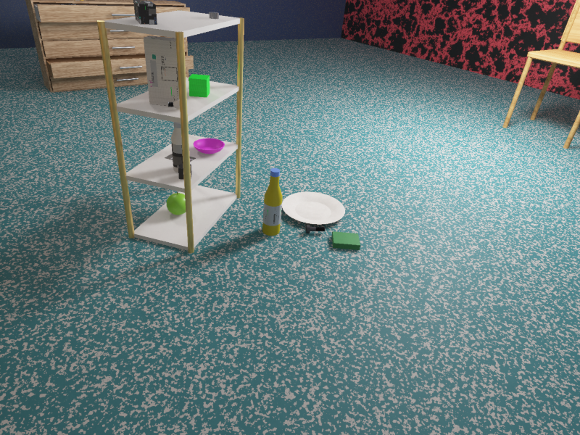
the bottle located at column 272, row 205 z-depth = 1.3 meters
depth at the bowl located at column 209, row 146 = 1.4 meters
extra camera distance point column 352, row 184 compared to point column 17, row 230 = 0.5 meters
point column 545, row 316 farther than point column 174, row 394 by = 0.3 meters
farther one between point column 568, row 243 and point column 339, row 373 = point column 568, row 243
